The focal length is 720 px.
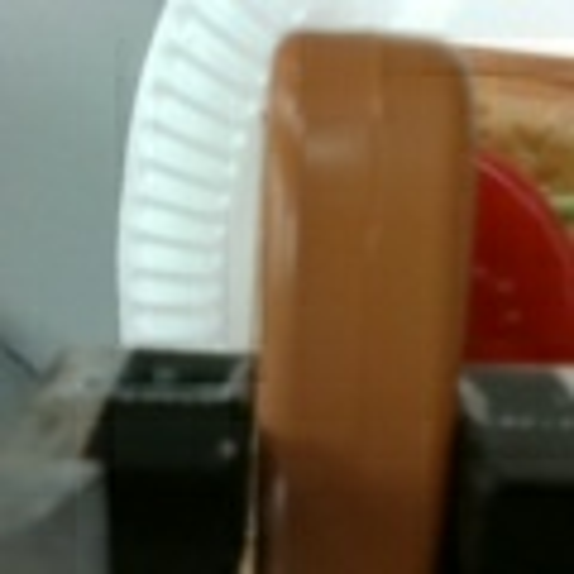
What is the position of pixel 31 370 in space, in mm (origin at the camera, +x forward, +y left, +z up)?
(263, 100, -22)

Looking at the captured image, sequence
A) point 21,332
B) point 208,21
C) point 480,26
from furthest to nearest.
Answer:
point 21,332 > point 208,21 > point 480,26

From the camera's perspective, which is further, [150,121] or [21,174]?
[21,174]

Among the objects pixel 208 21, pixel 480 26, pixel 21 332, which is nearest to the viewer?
pixel 480 26

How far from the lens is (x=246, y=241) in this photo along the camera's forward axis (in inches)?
6.80

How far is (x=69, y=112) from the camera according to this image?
0.229 metres

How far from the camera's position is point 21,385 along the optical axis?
0.842ft

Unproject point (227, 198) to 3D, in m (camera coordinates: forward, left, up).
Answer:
(0.171, 0.020, 0.026)

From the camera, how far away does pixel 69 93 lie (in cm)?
22.7

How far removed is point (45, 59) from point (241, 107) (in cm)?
10.6

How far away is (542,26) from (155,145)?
0.091 m

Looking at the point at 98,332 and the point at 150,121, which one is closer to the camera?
the point at 150,121

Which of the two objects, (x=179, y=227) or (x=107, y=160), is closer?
(x=179, y=227)

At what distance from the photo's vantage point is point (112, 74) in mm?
212

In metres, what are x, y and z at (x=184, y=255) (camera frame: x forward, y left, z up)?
(0.177, 0.031, 0.013)

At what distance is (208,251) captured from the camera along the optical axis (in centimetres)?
17.5

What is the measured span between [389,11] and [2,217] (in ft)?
0.581

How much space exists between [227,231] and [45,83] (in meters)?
0.105

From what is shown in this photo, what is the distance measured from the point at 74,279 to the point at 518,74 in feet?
0.562

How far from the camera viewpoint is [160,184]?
0.175 meters

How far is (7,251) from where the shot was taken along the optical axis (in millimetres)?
264

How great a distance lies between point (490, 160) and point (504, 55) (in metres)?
0.019

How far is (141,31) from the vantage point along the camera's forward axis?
0.200 m
